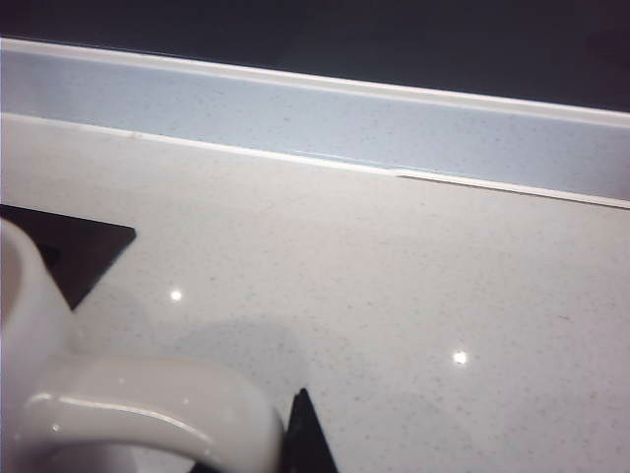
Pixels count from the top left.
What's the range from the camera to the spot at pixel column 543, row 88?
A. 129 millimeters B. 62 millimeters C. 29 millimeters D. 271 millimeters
D
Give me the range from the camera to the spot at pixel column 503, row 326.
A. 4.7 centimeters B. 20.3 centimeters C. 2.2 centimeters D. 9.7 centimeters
B
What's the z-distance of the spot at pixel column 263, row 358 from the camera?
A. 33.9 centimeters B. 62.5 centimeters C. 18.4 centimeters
C
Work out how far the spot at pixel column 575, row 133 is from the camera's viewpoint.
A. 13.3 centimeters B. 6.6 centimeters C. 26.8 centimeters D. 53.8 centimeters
C
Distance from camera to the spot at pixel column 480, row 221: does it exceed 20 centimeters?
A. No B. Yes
B
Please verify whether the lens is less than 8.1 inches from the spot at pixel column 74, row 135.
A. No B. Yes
A
